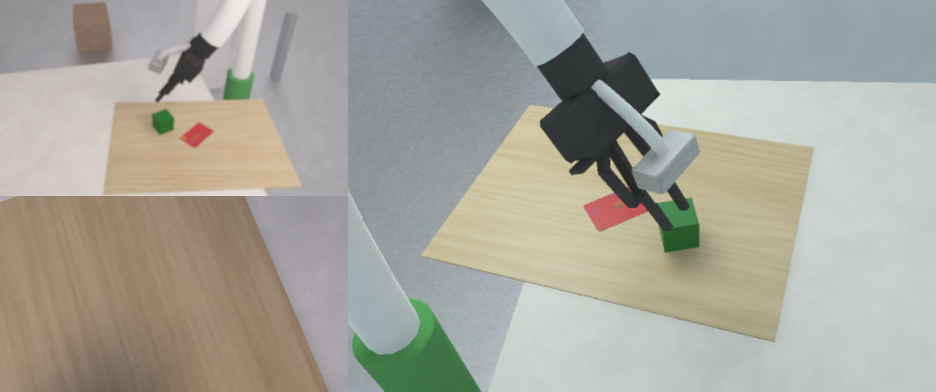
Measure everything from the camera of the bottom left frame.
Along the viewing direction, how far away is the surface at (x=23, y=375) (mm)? 161
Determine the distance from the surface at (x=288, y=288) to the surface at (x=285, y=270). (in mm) 9
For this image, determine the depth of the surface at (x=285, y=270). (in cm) 17.5
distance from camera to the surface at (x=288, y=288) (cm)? 17.3
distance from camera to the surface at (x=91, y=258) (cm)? 17.8
